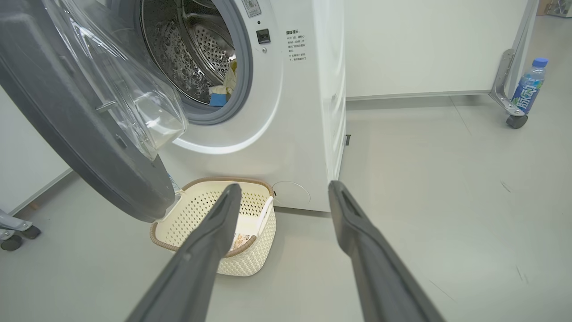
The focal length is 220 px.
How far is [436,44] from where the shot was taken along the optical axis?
2.587 feet

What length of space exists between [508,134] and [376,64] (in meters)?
0.522

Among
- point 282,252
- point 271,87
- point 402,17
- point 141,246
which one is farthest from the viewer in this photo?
point 402,17

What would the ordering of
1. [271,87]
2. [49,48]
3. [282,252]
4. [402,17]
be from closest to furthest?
[49,48] < [271,87] < [282,252] < [402,17]

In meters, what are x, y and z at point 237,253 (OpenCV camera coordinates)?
(-0.087, 0.175, 0.415)

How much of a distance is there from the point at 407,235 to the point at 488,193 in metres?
0.267

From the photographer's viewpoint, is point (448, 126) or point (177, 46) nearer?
point (177, 46)

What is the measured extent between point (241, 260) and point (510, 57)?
3.690 ft

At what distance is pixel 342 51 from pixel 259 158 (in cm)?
39.9

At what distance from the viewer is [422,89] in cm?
89.9

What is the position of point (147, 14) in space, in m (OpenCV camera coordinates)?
(-0.319, -0.344, 0.500)

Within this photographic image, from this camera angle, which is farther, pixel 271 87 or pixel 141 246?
pixel 141 246

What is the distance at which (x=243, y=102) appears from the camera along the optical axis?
0.462 m

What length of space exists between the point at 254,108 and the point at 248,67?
85 mm

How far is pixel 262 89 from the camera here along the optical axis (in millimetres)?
427

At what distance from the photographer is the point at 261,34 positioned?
1.187 feet

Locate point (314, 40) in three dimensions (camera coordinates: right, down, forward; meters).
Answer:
(0.047, -0.184, 0.332)

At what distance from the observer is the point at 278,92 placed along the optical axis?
16.46 inches

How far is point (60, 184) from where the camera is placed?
1072 millimetres

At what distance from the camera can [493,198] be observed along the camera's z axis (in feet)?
1.807

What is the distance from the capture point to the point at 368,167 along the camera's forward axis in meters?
0.731

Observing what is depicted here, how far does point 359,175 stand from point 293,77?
448 mm

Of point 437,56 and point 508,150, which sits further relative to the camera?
point 437,56
